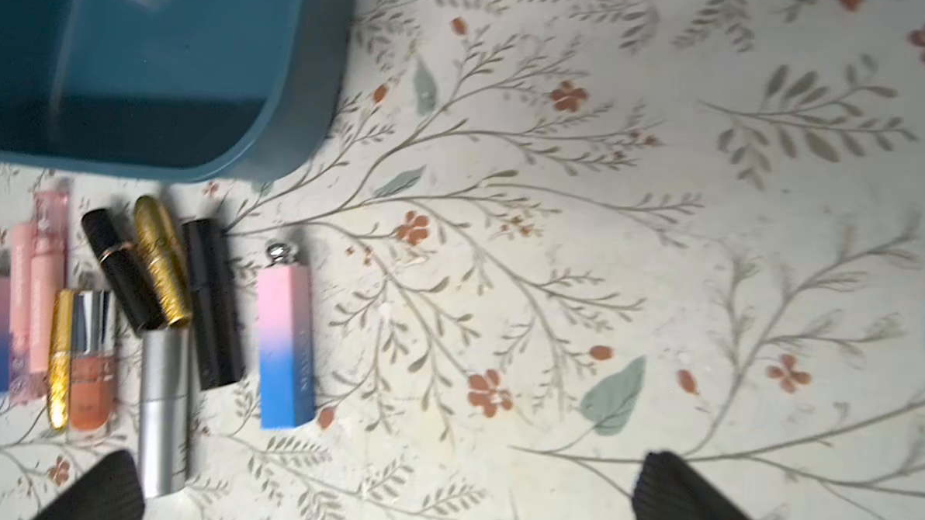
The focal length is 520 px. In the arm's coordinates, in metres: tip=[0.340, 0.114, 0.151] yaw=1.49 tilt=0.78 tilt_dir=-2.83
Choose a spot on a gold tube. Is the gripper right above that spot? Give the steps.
Gold tube: pixel (158, 244)
Going straight down, the gripper lands at: (514, 394)
Offset right in the image: about -0.188 m
Offset up in the image: about 0.065 m
Image right, in the arm's axes = (cos(yaw), sin(yaw)) = (cos(1.49), sin(1.49)) = (0.081, 0.997)
Image up, in the arm's axes = (-sin(yaw), cos(yaw)) = (-0.997, 0.081)
Move = offset right * image right + offset up * image up = -0.188 * (0.081, 0.997) + 0.065 * (-0.997, 0.081) = (-0.080, -0.182) m
Target = tip + move = (0.340, 0.114) + (-0.080, -0.182) = (0.260, -0.068) m
Distance to move = sqrt((-0.080)^2 + (-0.182)^2) = 0.199 m
Lined up (within 0.02 m)? 0.199 >= 0.02, so no
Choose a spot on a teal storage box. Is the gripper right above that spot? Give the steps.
Teal storage box: pixel (148, 34)
Going straight down, the gripper lands at: (514, 394)
Offset right in the image: about -0.218 m
Offset up in the image: about 0.191 m
Image right, in the arm's axes = (cos(yaw), sin(yaw)) = (cos(1.49), sin(1.49)) = (0.081, 0.997)
Image up, in the arm's axes = (-sin(yaw), cos(yaw)) = (-0.997, 0.081)
Move = offset right * image right + offset up * image up = -0.218 * (0.081, 0.997) + 0.191 * (-0.997, 0.081) = (-0.208, -0.202) m
Target = tip + move = (0.340, 0.114) + (-0.208, -0.202) = (0.132, -0.088) m
Distance to move = sqrt((-0.208)^2 + (-0.202)^2) = 0.290 m
Lined up (within 0.02 m)? 0.290 >= 0.02, so no
